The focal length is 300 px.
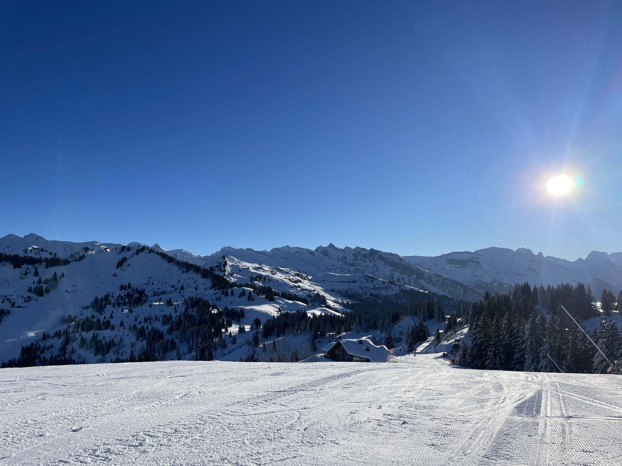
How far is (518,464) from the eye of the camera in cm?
433

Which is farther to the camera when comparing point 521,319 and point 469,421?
point 521,319

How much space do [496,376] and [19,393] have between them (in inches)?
643

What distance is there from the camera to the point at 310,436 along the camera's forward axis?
5395 mm

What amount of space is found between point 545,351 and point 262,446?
4475 centimetres

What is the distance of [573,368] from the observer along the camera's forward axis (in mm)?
36469

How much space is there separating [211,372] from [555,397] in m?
11.8

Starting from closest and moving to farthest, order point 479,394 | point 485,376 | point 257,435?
1. point 257,435
2. point 479,394
3. point 485,376

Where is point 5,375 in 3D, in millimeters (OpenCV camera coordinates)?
(-12387, 5790, 12328)

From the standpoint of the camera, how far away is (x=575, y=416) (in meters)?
6.45

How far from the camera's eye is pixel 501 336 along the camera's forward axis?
41.8 m

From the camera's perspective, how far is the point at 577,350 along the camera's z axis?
36.7 metres

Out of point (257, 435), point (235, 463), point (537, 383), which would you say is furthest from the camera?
point (537, 383)

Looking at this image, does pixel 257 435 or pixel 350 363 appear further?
pixel 350 363

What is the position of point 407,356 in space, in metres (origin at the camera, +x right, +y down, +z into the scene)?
(19.83, 25.40, 62.50)

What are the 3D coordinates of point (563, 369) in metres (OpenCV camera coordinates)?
(29.99, 16.25, 36.09)

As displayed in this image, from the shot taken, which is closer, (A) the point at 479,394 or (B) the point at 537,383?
(A) the point at 479,394

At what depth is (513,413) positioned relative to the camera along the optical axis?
6.70 meters

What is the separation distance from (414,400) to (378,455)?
3879 millimetres

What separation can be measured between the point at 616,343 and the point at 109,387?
50.7 metres

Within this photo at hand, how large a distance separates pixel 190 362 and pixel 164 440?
1385 cm

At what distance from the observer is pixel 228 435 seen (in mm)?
5398

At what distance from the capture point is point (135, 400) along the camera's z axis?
7992 mm
